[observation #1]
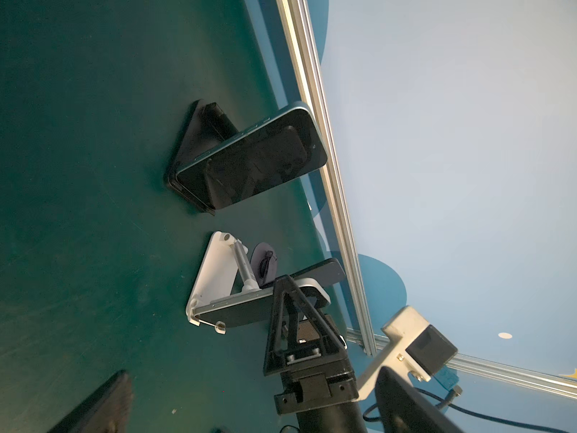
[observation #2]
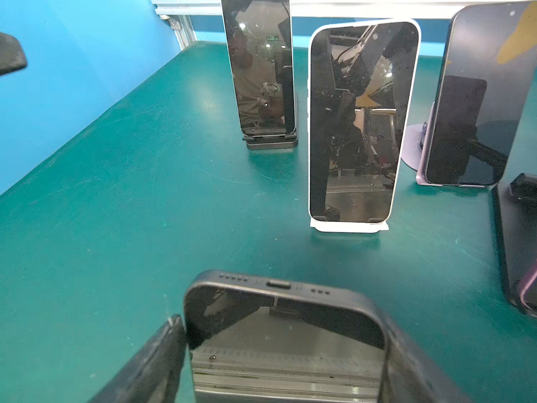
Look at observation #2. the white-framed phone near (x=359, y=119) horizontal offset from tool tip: Right: 3 inches
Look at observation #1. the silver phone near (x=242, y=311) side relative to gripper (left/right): Left
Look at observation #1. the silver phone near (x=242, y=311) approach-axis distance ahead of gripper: 5 inches
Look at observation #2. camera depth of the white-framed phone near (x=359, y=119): 7 inches
